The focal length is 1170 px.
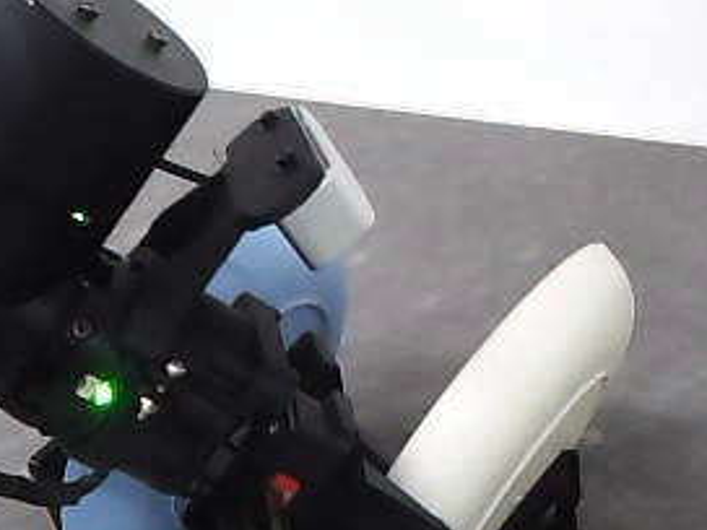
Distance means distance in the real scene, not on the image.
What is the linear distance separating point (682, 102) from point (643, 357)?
0.795 ft

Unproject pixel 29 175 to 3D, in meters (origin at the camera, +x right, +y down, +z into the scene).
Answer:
(-0.083, -0.023, 0.298)

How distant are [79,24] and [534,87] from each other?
0.646 meters

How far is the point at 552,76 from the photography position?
880mm

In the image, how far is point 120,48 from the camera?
0.291 m

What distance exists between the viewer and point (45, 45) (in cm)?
28.2

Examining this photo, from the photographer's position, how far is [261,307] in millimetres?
379

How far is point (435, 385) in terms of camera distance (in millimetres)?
677

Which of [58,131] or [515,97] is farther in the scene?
[515,97]

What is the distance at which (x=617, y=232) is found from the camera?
0.769 m

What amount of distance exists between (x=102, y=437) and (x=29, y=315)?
1.77 inches

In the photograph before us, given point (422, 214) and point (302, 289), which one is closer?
point (302, 289)

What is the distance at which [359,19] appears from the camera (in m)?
0.958

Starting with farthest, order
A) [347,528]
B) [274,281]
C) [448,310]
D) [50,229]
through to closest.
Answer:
[448,310] > [274,281] > [347,528] > [50,229]

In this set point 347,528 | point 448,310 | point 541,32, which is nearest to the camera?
point 347,528

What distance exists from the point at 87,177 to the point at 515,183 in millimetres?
577

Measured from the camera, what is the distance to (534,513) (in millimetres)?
494

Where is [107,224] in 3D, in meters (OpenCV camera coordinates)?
(-0.069, -0.011, 0.325)

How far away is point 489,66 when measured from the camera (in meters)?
0.909

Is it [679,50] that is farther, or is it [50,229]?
[679,50]

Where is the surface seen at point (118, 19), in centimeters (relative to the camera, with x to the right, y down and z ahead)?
(-6.0, -6.3, 30.2)

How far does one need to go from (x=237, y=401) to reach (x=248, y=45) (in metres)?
0.739

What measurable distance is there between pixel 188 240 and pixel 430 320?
0.401 m
